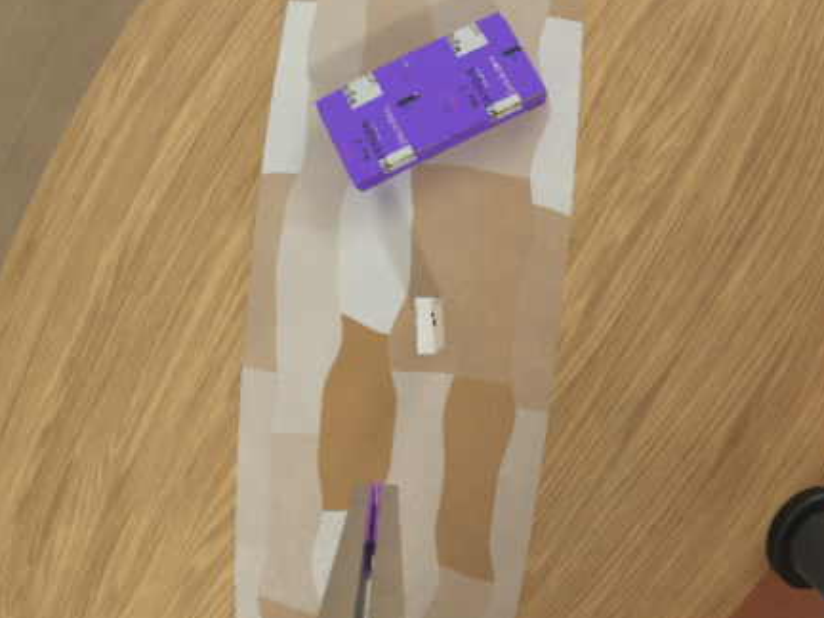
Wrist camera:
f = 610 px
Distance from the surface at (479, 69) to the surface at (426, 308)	0.184 metres
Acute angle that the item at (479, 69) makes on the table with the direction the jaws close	26°
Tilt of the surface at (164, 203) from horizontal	0°
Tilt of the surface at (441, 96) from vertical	90°
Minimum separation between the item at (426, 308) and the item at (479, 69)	0.096 metres
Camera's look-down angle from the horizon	82°
